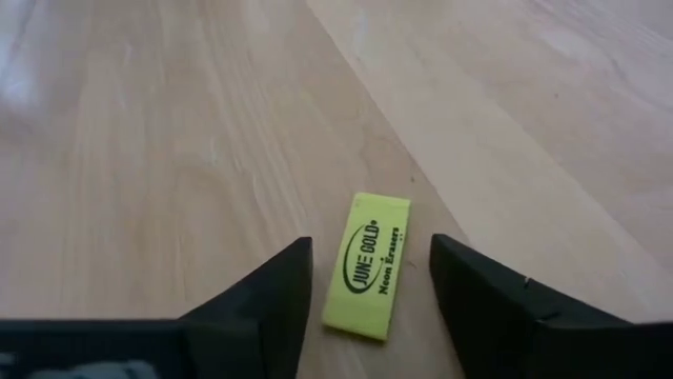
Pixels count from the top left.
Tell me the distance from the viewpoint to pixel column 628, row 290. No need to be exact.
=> Approx. 9 centimeters.
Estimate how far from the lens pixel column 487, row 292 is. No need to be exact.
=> Approx. 7 centimeters.
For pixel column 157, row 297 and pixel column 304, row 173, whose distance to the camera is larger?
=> Pixel column 304, row 173.
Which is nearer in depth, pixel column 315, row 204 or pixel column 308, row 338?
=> Pixel column 308, row 338.
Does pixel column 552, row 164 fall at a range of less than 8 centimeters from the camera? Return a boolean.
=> False
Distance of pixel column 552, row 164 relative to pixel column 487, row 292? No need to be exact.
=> Approx. 7 centimeters.
